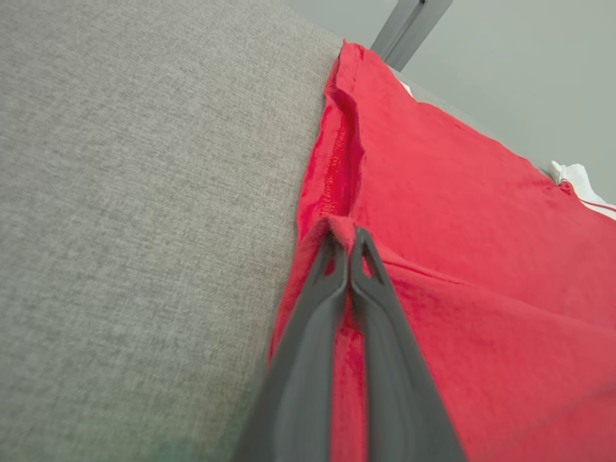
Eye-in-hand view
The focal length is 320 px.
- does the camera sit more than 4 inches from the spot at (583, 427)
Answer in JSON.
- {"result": true}
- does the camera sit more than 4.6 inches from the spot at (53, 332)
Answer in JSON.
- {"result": false}
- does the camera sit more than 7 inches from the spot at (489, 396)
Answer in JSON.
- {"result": false}
